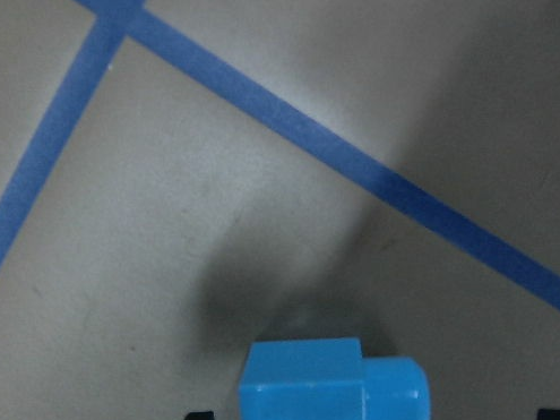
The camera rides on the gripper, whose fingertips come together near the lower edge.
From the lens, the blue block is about fifteen centimetres away.
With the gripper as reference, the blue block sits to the left.
